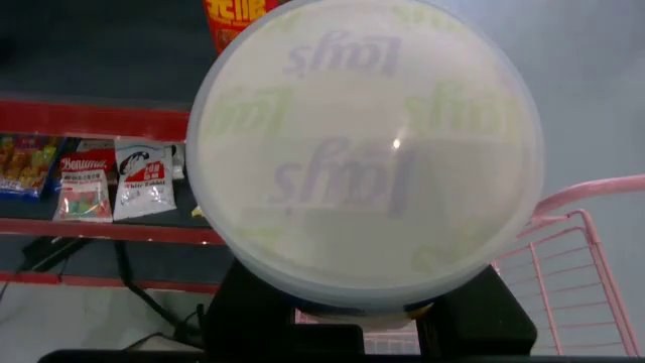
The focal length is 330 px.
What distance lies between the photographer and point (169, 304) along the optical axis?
1125 mm

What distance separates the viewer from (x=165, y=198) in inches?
29.76

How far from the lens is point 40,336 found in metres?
1.099

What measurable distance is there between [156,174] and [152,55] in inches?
15.92

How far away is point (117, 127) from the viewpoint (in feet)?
1.263

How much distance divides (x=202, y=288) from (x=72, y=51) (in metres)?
0.855

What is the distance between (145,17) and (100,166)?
444mm

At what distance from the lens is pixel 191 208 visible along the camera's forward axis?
2.510ft

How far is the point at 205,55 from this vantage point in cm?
41.6

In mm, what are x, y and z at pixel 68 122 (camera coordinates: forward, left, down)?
(386, 292, -73)

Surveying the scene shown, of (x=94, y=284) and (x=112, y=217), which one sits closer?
(x=112, y=217)

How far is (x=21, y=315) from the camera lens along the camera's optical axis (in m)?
1.122

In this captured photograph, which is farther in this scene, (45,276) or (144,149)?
(45,276)

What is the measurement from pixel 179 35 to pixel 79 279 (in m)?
1.033

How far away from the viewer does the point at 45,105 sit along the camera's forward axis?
0.374 meters

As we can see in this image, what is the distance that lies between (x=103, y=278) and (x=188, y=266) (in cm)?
28.1

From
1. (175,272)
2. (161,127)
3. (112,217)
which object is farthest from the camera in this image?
(175,272)

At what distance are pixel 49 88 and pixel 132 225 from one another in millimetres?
433

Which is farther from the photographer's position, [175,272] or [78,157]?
[175,272]

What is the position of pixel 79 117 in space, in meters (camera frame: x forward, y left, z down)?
(0.380, 0.275, -0.078)

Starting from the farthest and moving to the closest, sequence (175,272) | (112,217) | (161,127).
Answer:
1. (175,272)
2. (112,217)
3. (161,127)

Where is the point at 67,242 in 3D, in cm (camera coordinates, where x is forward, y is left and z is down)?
(109.1, 82.5, 18.6)

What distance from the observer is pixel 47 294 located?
1.143 metres
